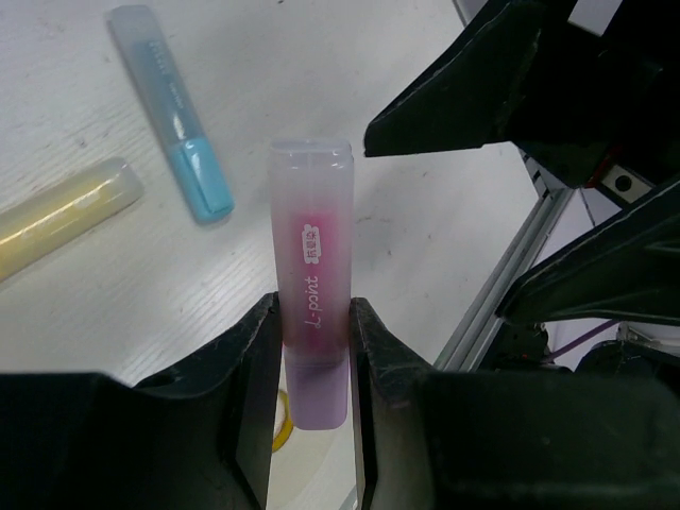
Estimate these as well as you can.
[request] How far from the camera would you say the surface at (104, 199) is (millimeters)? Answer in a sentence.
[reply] The distance from the camera to the surface at (104, 199) is 204 millimeters.
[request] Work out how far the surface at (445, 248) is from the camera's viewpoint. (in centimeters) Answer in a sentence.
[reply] The surface at (445, 248) sits 37.8 centimeters from the camera.
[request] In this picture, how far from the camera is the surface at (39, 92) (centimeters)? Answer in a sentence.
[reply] The distance from the camera to the surface at (39, 92) is 19.9 centimeters.
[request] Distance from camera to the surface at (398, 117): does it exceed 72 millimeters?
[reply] Yep
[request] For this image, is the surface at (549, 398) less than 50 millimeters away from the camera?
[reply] Yep
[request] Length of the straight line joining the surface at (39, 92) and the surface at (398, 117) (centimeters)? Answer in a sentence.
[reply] From the surface at (39, 92) to the surface at (398, 117) it is 17.5 centimeters.
